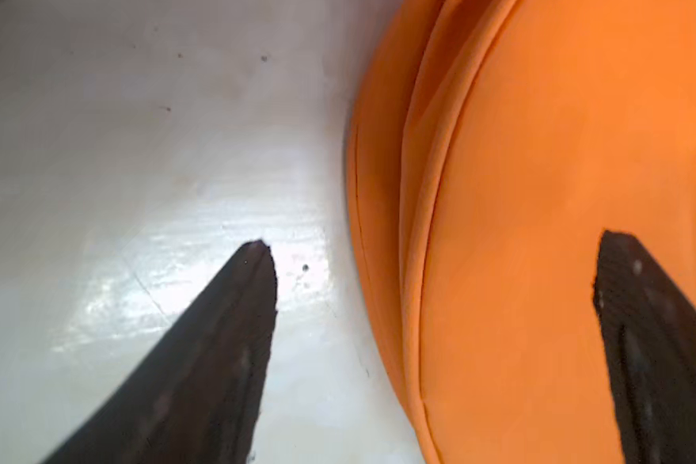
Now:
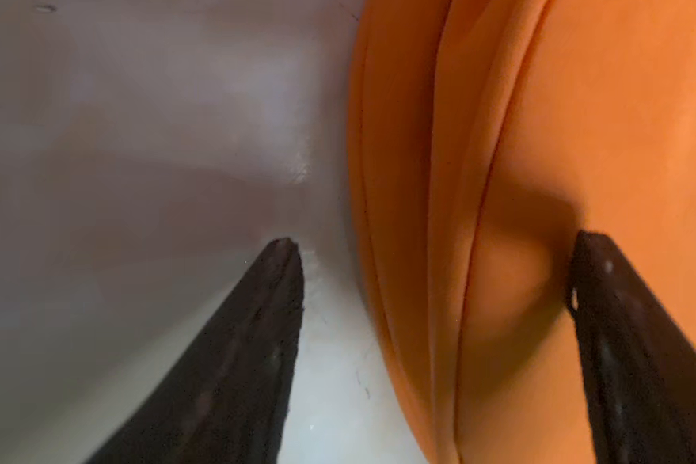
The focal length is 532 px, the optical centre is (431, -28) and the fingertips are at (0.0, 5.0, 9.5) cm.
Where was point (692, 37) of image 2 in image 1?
[581, 110]
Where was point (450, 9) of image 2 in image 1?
[410, 102]
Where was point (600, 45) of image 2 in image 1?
[506, 119]
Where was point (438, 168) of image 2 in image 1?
[403, 209]
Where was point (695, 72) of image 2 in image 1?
[588, 134]
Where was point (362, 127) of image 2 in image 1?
[354, 178]
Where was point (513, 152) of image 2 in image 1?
[447, 193]
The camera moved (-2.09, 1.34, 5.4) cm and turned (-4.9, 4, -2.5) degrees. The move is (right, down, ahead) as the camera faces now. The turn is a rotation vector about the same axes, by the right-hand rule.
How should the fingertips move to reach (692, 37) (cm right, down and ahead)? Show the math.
In image 1: (581, 110)
Lens distortion: small
Corrected for the turn = (581, 110) rotated by (4.9, -4, 2.5) degrees = (534, 66)
Disparity in x = 534 - 692 = -158 px
Pixels from centre = 534 - 431 = 103 px
Depth = (focal length * move right - pixels from centre * move ahead) / disparity = (532 * (-2.09) - 103 * 5.4) / (-158) = (-1111.88 - 556.2) / (-158) = -1668.08 / (-158) = 10.6 cm
Right of the camera = (x - centre x) * depth / focal length = (692 - 431) * 10.6 / 532 = 5.2 cm
Down from the camera = (y - centre y) * depth / focal length = (37 - (-28)) * 10.6 / 532 = 1.3 cm
From the fingertips = (right, down, depth) - fingertips = (5.2, 1.3, 10.6) - (0.0, 5.0, 9.5) = (5.2, -3.7, 1.1) cm
Between the fingers? no
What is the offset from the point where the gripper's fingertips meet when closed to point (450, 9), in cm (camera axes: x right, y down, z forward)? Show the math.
In image 1: (410, 102)
Lens distortion: small
Corrected for the turn = (410, 102) rotated by (4.9, -4, 2.5) degrees = (369, 53)
Disparity in x = 369 - 450 = -81 px
Pixels from centre = 369 - 431 = -62 px
Depth = (focal length * move right - pixels from centre * move ahead) / disparity = (532 * (-2.09) - (-62) * 5.4) / (-81) = (-1111.88 - (-334.8)) / (-81) = -777.08 / (-81) = 9.6 cm
Right of the camera = (x - centre x) * depth / focal length = (450 - 431) * 9.6 / 532 = 0.3 cm
Down from the camera = (y - centre y) * depth / focal length = (9 - (-28)) * 9.6 / 532 = 0.7 cm
From the fingertips = (right, down, depth) - fingertips = (0.3, 0.7, 9.6) - (0.0, 5.0, 9.5) = (0.3, -4.3, 0.1) cm
Between the fingers? no
